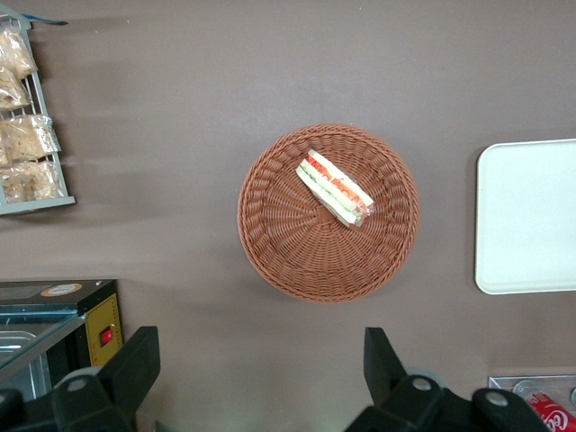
Measured from the fingertips, the sandwich is 38.0 centimeters away.
